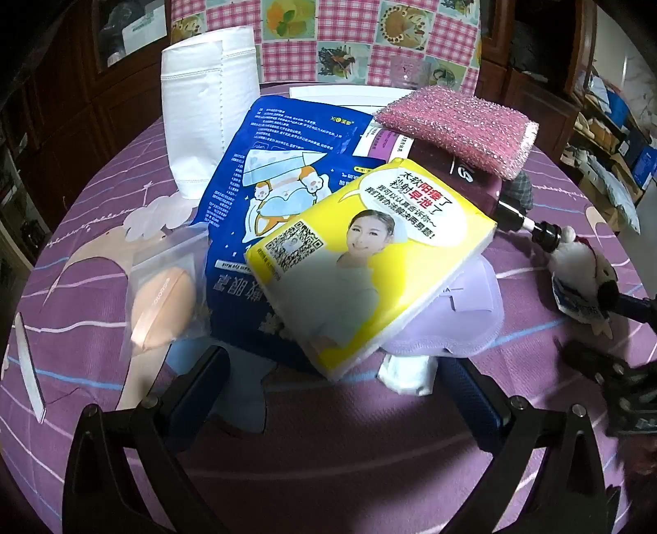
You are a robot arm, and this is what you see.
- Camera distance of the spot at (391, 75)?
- 0.369 meters.
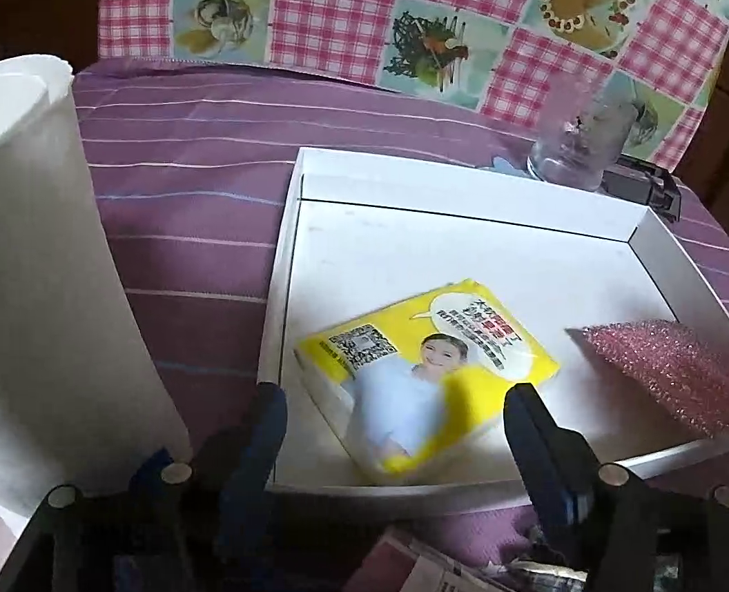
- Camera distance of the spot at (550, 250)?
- 0.269 meters.
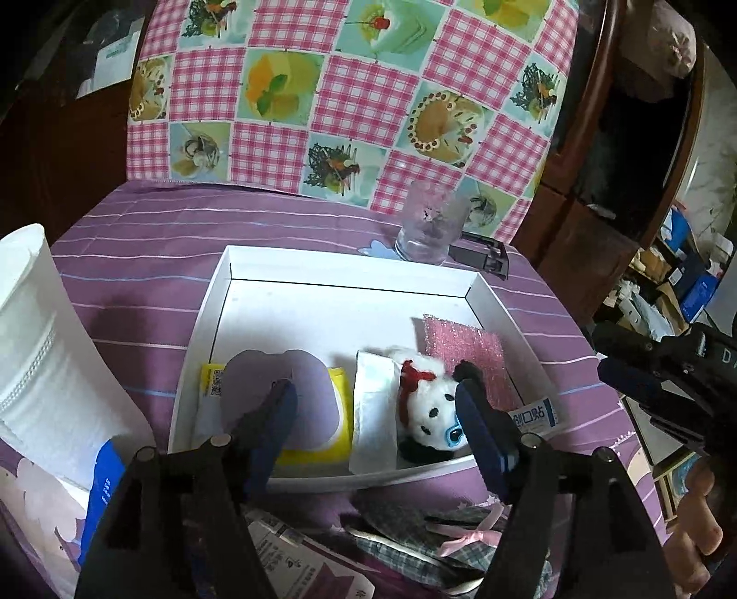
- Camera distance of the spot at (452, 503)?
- 0.148 meters.
